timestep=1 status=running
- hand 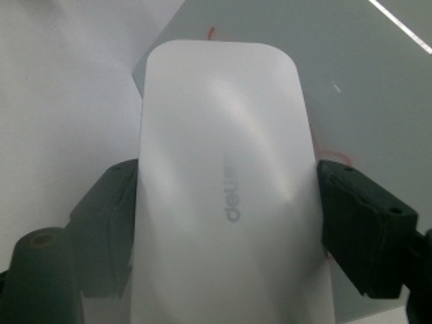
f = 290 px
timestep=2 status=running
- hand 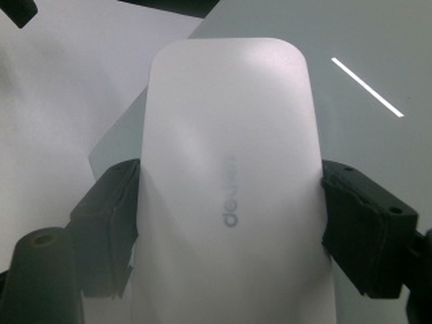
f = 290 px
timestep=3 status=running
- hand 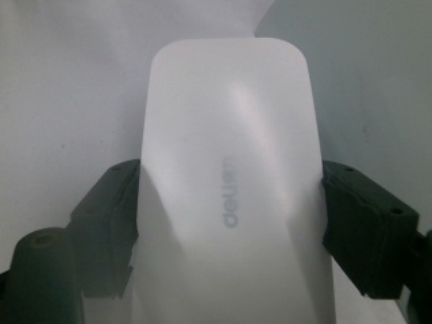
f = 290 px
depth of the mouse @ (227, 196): 82 mm
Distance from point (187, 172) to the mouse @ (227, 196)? 14 mm
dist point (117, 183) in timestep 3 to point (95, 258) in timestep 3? 23 mm
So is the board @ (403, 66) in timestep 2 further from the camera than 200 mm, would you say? Nope
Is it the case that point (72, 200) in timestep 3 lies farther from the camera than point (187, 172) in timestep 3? Yep
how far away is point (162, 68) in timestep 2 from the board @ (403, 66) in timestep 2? 98 mm
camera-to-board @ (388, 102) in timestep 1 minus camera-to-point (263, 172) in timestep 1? 45 mm
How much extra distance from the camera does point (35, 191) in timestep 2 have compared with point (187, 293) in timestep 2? 117 mm
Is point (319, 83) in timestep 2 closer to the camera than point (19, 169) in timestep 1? Yep
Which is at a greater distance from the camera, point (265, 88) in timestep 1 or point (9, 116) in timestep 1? Point (9, 116) in timestep 1
